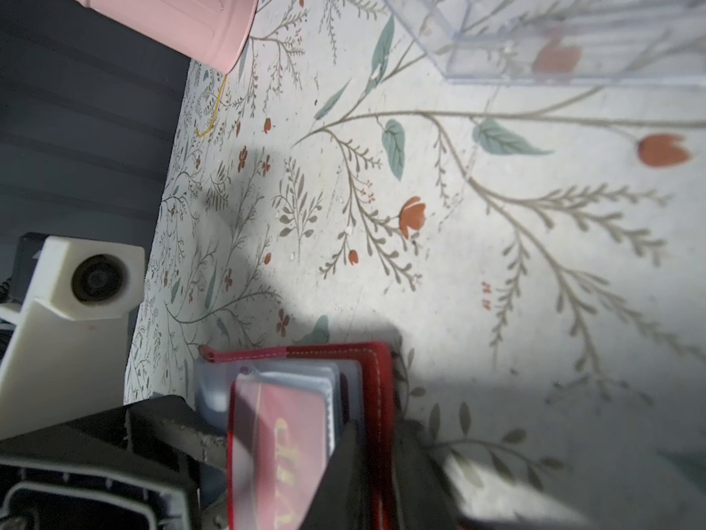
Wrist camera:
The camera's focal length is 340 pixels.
the surface at (93, 430) vs the surface at (528, 415) nearer = surface at (528, 415)
far object the surface at (152, 132) vs the surface at (52, 309) = surface at (152, 132)
camera range to the surface at (477, 115) (cm) = 9
measured depth of the surface at (573, 380) (cm) = 7
distance from camera to the surface at (554, 321) (cm) = 7
